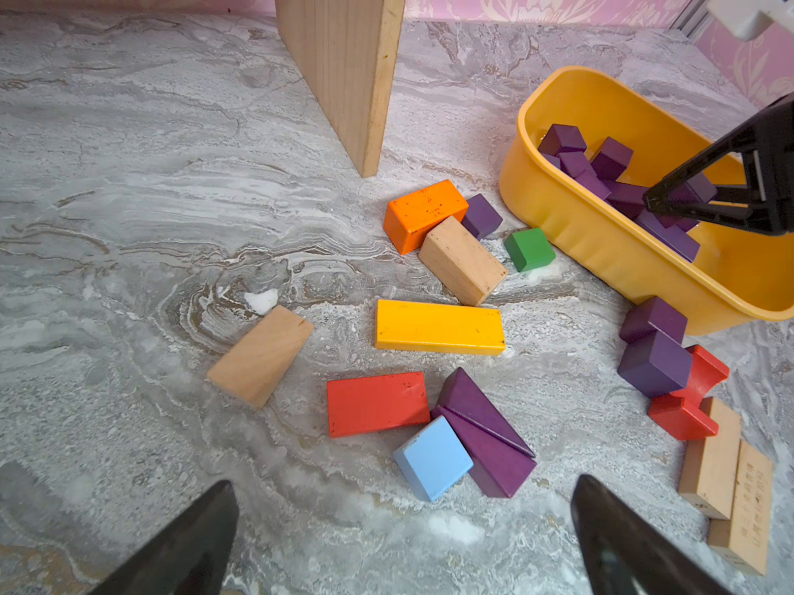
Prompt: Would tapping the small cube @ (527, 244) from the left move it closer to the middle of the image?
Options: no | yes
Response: no

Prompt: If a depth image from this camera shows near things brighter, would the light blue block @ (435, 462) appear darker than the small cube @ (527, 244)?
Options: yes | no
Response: no

